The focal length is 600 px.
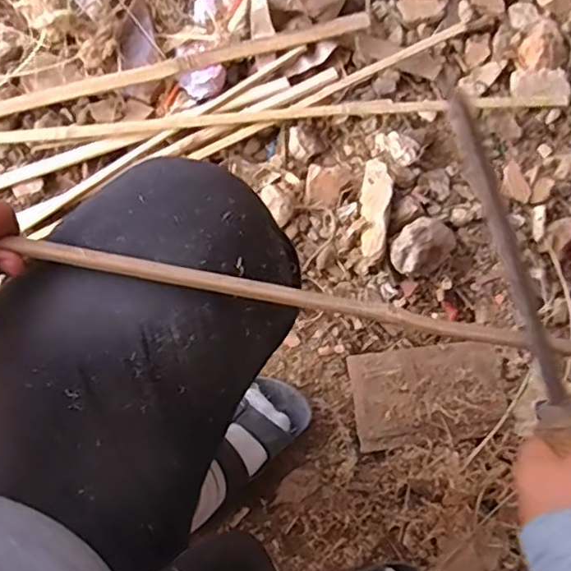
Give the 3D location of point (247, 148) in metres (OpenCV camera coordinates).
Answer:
(-0.053, -0.186, 0.846)

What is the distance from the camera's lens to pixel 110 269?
39.1cm

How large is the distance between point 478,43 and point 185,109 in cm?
43.5

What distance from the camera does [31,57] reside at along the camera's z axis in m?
0.854

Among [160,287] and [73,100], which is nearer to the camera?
[160,287]

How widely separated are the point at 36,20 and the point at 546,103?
71.0cm

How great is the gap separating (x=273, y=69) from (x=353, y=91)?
12.1 cm

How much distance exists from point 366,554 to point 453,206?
47.7 centimetres

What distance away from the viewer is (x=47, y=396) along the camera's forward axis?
37.6 cm

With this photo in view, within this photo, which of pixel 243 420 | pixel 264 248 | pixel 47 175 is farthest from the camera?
pixel 47 175

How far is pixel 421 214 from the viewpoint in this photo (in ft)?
2.713

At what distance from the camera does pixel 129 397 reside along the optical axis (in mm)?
387

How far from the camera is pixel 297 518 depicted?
2.361 ft

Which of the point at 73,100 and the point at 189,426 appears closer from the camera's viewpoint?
the point at 189,426

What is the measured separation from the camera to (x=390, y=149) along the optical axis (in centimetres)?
85.4

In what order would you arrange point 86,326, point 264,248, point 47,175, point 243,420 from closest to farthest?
point 86,326
point 264,248
point 243,420
point 47,175

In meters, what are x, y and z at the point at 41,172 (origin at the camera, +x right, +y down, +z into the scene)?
(-0.327, -0.149, 0.808)

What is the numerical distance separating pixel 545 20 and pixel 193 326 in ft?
2.649

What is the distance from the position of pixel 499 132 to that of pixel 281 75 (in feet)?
1.061

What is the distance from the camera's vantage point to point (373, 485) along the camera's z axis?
0.740 metres

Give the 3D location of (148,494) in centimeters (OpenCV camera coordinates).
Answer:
(-9.5, 14.4, 39.3)

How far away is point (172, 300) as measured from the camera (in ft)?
1.304

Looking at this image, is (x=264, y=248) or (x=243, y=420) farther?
(x=243, y=420)
